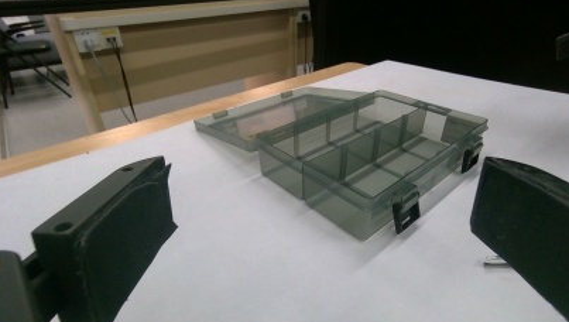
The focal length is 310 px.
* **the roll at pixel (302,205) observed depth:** not in frame
* **pixel (501,61) or pixel (287,38) in front:** pixel (501,61)
